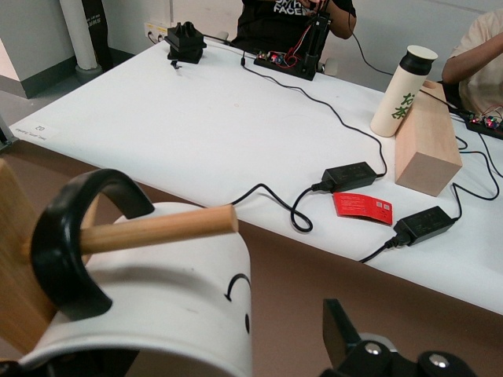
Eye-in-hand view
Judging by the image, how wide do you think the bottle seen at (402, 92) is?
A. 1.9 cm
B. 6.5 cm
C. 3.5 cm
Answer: B
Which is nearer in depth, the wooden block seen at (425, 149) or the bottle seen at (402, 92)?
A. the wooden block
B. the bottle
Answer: A
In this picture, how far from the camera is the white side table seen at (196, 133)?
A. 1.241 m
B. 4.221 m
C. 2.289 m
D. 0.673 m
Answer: D
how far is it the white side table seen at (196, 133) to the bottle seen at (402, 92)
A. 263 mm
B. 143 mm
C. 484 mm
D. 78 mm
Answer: C
